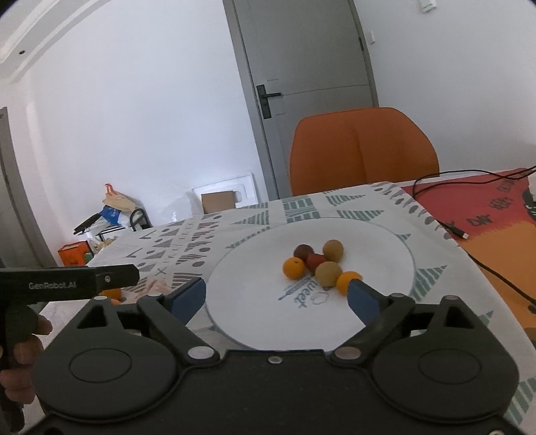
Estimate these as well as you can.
From this view, does the yellow fruit near [326, 274] appear wider than 6 cm? True or false?
Answer: False
I'm curious, is the orange near [294, 266] narrower than 3.8 cm? True or false?
Answer: True
how far and which way, in camera directions (left/right, up/down, forward/back), is the red fruit near [315, 260] from the orange near [294, 266]? Give it in centimeters.
Answer: 2.2 cm to the right, 0.6 cm up, 0.1 cm forward
